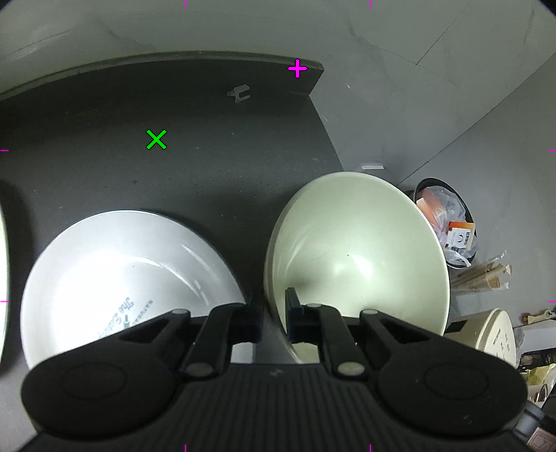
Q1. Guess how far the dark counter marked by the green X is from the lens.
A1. 22 cm from the camera.

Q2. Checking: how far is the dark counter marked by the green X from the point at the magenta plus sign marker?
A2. My estimate is 18 cm.

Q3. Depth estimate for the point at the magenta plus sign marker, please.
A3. The camera is 26 cm from the point at the magenta plus sign marker.

